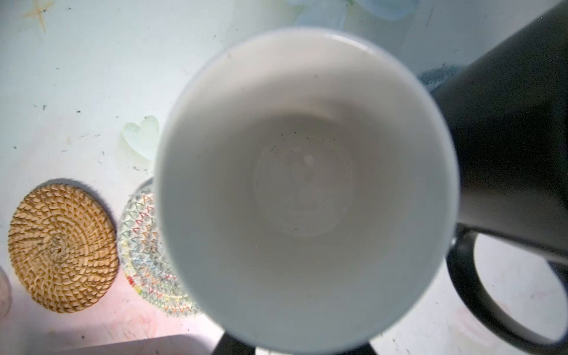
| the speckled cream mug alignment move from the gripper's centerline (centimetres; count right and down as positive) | [1.3, -3.4] |
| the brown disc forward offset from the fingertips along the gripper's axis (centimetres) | 7.3 |
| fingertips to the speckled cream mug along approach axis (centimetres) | 7.0 |
